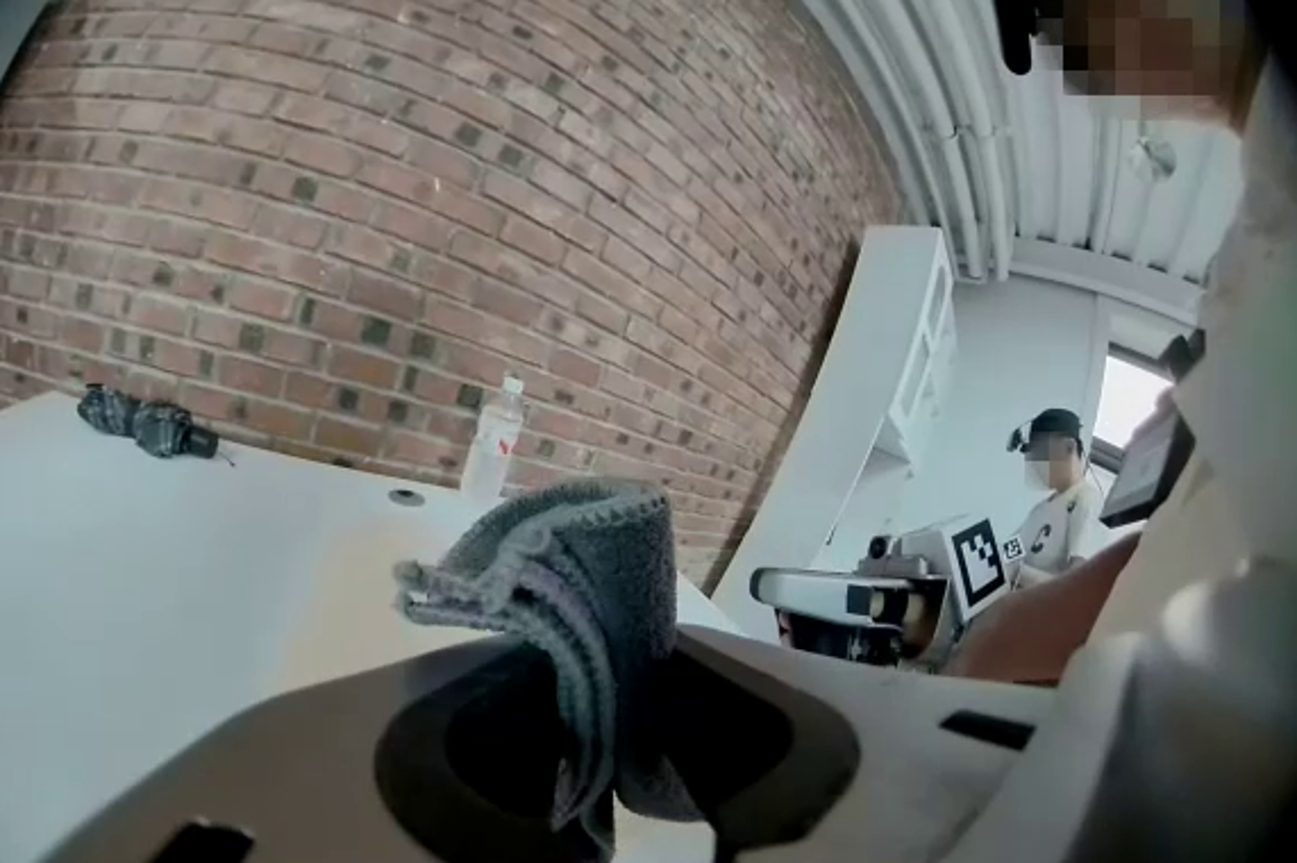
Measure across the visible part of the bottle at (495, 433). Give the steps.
Real size ≈ 21.8 cm
Edges: (476, 501), (513, 376)
Size in pixels = √((513 - 476)² + (501 - 376)²) = 130 px
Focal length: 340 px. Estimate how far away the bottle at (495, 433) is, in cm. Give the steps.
Distance from the camera = focal length × real size / size in pixels = 340 × 21.8 / 130 = 57.0 cm
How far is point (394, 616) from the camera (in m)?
0.29
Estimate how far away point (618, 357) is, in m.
0.71
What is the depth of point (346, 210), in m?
0.37
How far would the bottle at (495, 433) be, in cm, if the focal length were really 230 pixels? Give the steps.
Distance from the camera = focal length × real size / size in pixels = 230 × 21.8 / 130 = 38.6 cm
